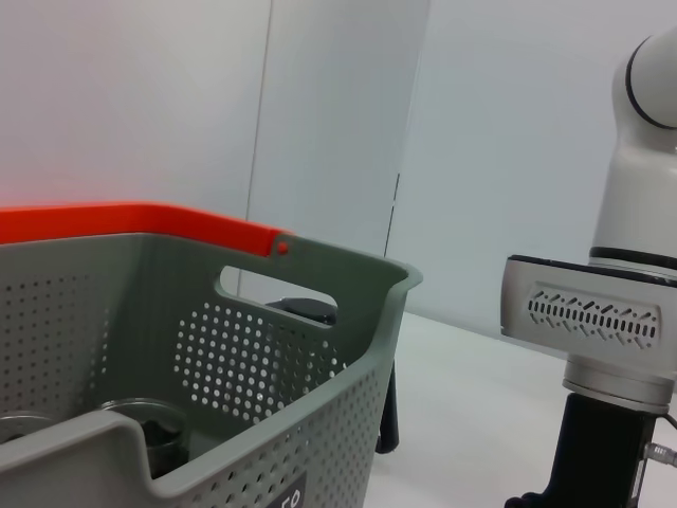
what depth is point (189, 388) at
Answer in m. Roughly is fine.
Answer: 0.54 meters.
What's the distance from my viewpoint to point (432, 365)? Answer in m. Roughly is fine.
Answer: 0.79 meters.
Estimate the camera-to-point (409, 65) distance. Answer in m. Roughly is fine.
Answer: 0.93 meters.
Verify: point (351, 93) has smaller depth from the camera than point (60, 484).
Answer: No.
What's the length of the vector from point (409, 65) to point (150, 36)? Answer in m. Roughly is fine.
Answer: 0.51 meters.
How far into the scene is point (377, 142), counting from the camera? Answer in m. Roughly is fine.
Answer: 0.90 meters.
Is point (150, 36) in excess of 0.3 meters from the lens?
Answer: Yes.
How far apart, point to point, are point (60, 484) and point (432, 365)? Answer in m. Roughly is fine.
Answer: 0.64 meters.
